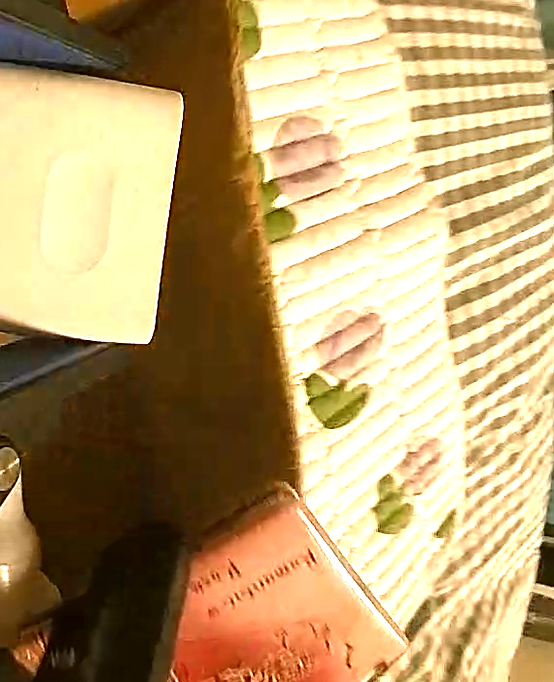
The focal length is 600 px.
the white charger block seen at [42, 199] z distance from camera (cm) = 9.4
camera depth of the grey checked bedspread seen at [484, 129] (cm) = 37.7
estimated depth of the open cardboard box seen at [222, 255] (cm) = 15.4
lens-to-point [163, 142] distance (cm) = 10.0
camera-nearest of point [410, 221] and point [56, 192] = point [56, 192]
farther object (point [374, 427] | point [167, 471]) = point [374, 427]
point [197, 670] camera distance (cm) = 11.4
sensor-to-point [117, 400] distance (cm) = 21.4
